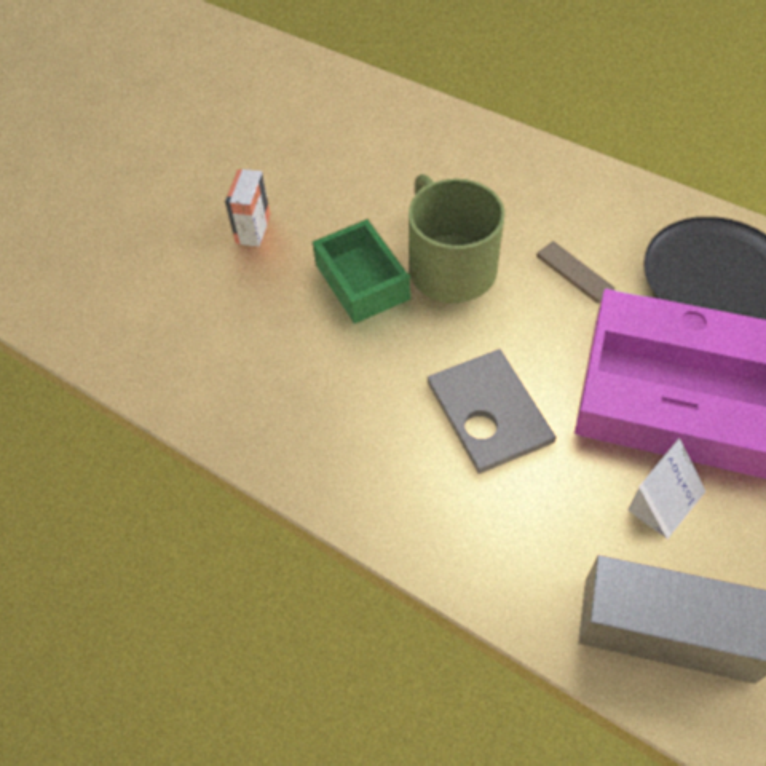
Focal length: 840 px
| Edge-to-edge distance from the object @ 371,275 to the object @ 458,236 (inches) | 0.5 |
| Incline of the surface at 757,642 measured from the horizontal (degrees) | 0 |
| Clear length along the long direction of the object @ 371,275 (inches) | 2.8 |
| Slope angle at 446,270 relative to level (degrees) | 90 |
